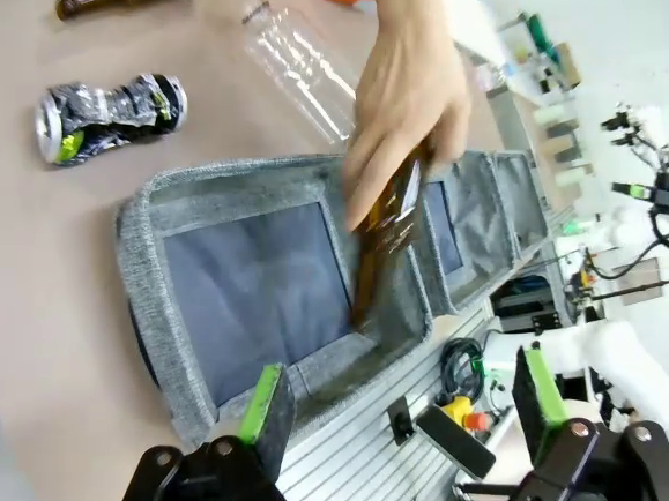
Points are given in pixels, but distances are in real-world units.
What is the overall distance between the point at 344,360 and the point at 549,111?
2.348 metres

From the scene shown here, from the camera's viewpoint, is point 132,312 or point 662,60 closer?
point 132,312

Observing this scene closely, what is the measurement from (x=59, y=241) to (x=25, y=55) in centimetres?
17.6

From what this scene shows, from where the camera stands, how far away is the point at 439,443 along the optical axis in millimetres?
642

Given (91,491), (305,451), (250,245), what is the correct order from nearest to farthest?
(91,491)
(250,245)
(305,451)

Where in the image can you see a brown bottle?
[384, 249]

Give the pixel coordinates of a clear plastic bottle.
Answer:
(300, 67)

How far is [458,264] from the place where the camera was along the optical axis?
721mm

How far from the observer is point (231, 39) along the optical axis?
1.482 ft

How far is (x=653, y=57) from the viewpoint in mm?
2365

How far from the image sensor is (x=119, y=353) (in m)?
0.299

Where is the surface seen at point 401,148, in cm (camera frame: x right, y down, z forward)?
(4.7, -7.2, 28.6)

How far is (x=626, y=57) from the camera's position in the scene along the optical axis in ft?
8.275

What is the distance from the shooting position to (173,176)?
280 mm

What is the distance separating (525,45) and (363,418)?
2164 mm

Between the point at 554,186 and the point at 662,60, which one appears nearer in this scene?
the point at 554,186

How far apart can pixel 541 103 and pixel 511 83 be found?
1.829 feet

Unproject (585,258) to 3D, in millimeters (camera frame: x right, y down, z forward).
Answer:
(1260, 34, 1847)

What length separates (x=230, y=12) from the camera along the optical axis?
0.459 meters
